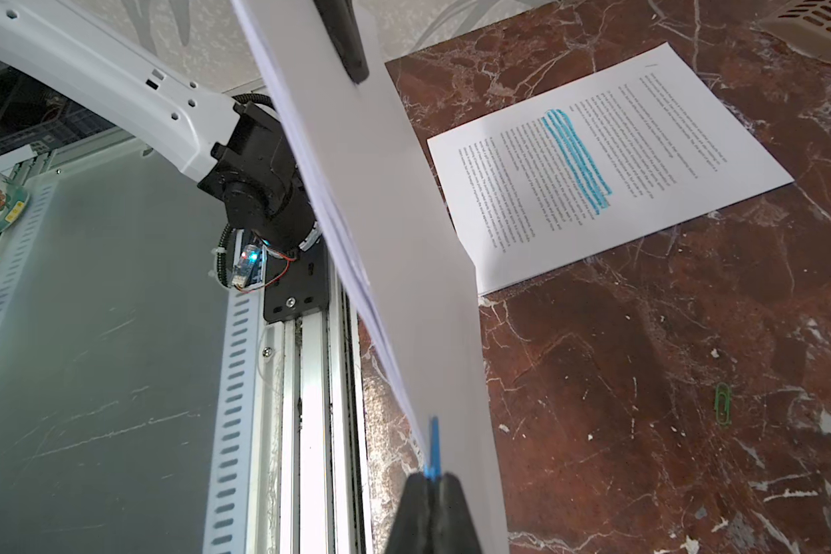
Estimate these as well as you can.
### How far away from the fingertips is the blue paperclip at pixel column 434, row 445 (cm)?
0.9 centimeters

